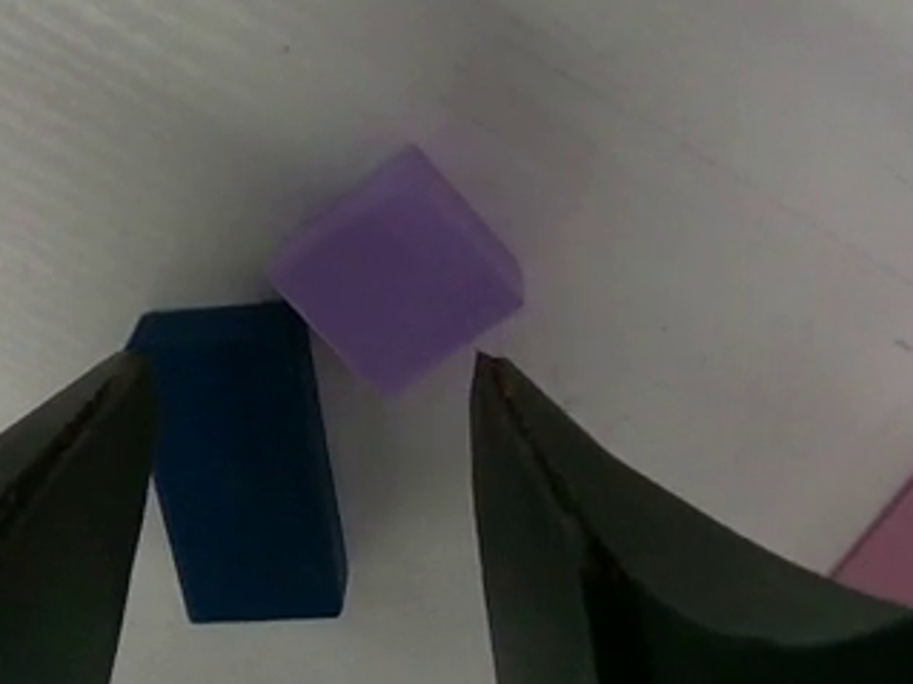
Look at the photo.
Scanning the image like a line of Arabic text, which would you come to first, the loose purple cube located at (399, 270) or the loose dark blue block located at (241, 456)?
the loose purple cube

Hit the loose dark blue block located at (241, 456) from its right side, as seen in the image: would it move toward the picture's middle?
no

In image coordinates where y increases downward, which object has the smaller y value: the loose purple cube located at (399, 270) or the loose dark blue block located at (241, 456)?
the loose purple cube

